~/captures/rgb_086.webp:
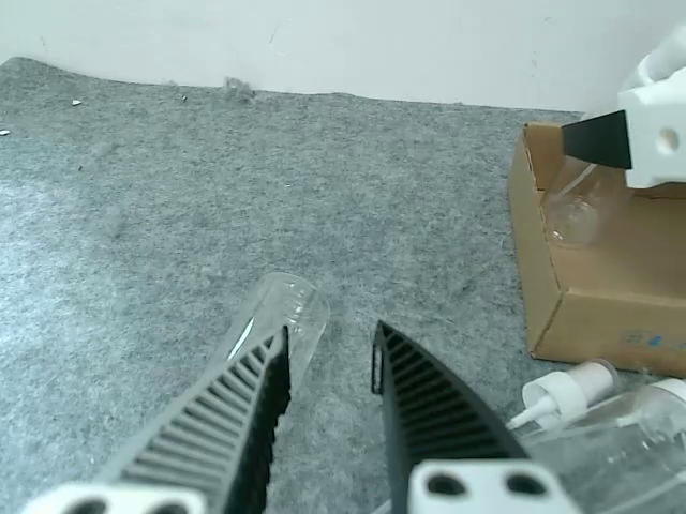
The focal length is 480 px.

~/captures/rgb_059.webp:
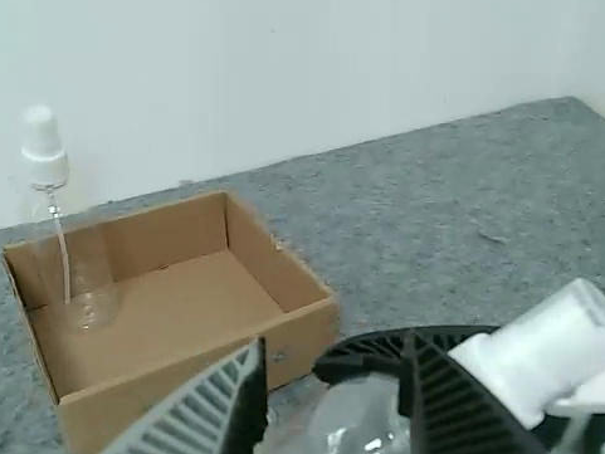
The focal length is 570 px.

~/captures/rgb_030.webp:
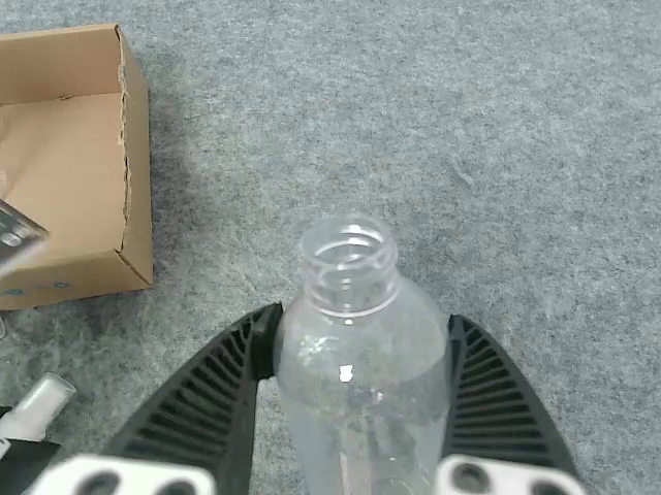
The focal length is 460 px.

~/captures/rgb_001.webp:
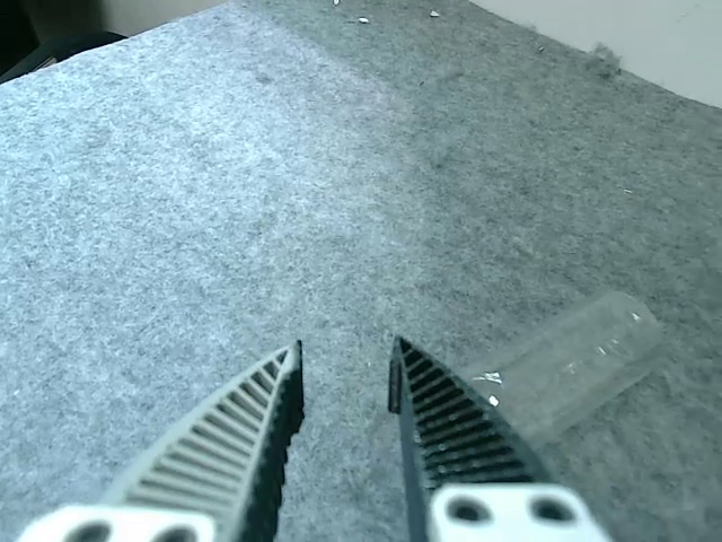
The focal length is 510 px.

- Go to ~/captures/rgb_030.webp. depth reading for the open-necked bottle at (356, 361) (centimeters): 11
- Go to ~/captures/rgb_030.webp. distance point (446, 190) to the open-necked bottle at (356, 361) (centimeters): 22
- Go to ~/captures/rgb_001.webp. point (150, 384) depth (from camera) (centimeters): 23
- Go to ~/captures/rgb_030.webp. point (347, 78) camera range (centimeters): 36
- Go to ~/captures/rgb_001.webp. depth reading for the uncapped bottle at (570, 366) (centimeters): 24
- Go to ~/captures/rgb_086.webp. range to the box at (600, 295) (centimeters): 21
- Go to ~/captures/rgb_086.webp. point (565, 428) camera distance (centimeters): 22
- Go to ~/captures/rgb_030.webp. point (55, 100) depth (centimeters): 33
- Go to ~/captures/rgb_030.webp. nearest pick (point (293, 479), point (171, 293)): point (293, 479)
